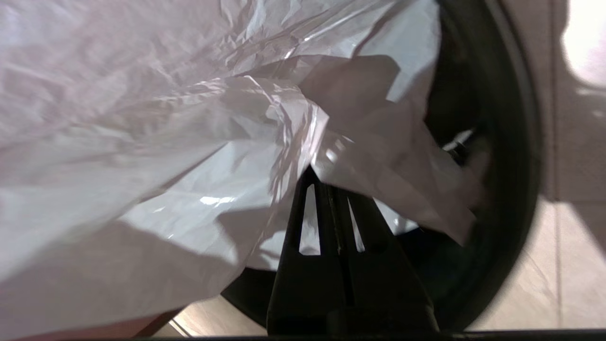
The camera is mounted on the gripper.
lens-to-spot at pixel <570, 42> distance (cm): 26.2
depth to the spot at pixel <584, 255> (cm): 32.3
nearest pick (the spot at pixel <552, 299>, the spot at pixel <157, 67>): spot at pixel <157, 67>
Distance (the spot at pixel <557, 102>, the spot at pixel <552, 299>) (cm): 23.7
estimated 3D distance, the spot at pixel <584, 255> to the spot at pixel <157, 67> (cm): 44.6
